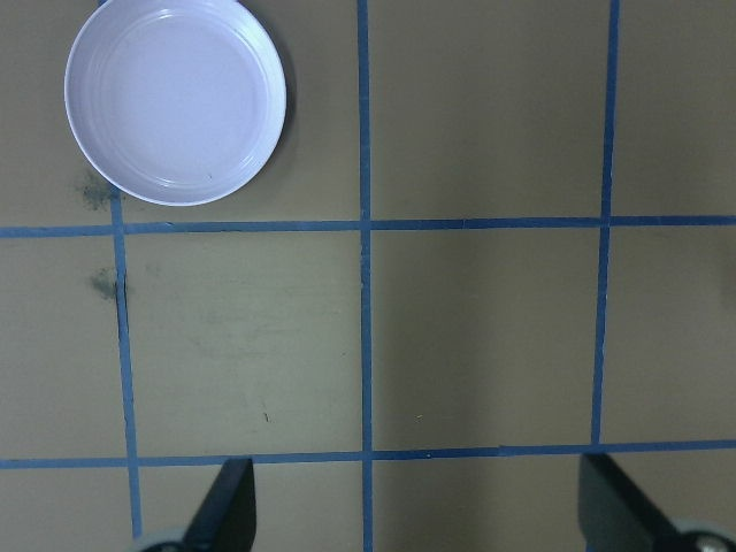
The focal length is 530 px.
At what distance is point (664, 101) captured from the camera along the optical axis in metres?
0.521

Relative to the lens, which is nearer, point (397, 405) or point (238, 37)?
point (238, 37)

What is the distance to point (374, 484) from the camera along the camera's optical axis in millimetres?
554

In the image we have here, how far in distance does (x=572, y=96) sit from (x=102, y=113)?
44.6 centimetres

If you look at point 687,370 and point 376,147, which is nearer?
point 376,147

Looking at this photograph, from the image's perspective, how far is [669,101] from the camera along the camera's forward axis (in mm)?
521

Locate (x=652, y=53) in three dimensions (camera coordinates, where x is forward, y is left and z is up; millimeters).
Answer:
(515, -270, 213)

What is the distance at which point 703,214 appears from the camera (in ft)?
1.756

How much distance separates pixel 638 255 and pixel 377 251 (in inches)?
10.41

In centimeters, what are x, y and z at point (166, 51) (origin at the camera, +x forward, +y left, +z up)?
(49.4, 19.4, 20.6)

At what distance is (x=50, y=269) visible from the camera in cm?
51.6

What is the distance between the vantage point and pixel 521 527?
566 mm

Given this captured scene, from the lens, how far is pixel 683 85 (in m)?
0.519

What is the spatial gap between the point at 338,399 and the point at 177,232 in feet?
0.755

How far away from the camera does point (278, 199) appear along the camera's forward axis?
51.7 centimetres

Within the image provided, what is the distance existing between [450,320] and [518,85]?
238 mm

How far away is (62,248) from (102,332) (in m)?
0.090

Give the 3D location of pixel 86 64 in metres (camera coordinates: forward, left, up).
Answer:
(0.480, 0.261, 0.189)

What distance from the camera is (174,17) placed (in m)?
0.489

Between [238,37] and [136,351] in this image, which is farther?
[136,351]

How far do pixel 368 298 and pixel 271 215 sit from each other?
4.92 inches
